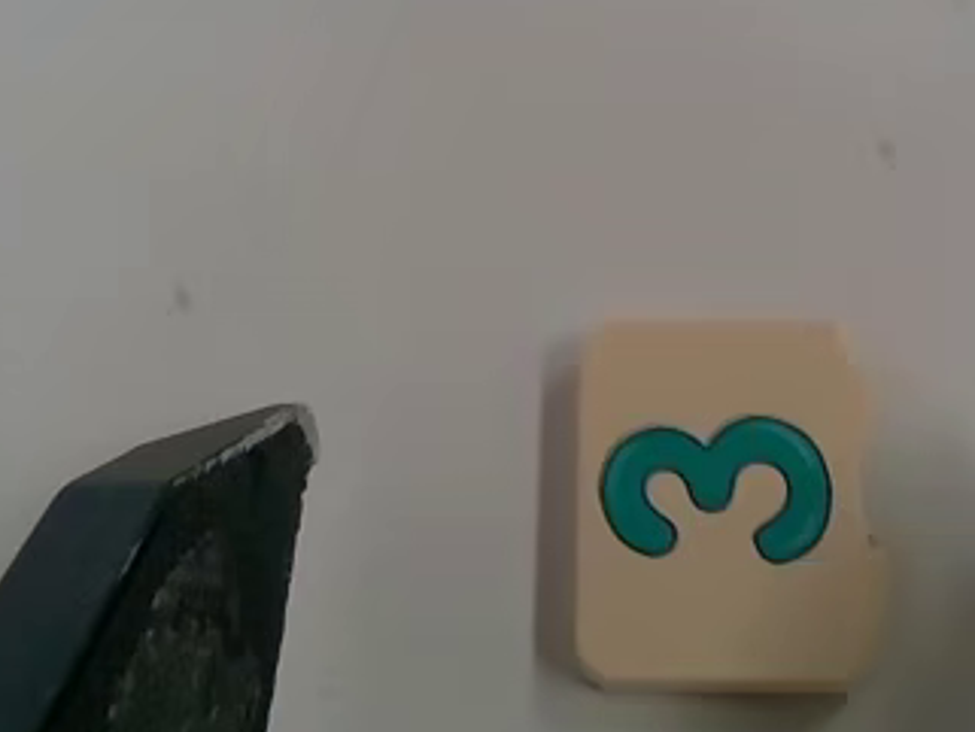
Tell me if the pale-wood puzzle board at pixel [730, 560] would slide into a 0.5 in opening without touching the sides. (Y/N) N
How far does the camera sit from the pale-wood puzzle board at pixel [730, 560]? approx. 11.2 cm
